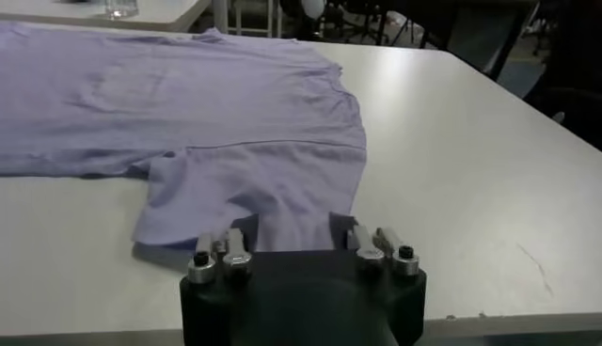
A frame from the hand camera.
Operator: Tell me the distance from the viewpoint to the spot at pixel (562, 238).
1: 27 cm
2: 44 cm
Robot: 1
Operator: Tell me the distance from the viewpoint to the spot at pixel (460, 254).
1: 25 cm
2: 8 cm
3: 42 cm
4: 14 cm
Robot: 1
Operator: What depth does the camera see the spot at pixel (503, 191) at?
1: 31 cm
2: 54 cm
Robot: 1
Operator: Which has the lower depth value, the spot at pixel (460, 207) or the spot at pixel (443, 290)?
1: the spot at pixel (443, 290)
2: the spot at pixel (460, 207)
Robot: 1
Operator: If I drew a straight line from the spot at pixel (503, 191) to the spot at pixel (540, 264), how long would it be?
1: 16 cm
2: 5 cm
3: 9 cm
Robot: 3
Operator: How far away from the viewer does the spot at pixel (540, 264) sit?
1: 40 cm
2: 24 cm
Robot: 2
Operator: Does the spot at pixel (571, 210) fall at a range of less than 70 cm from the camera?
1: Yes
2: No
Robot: 1
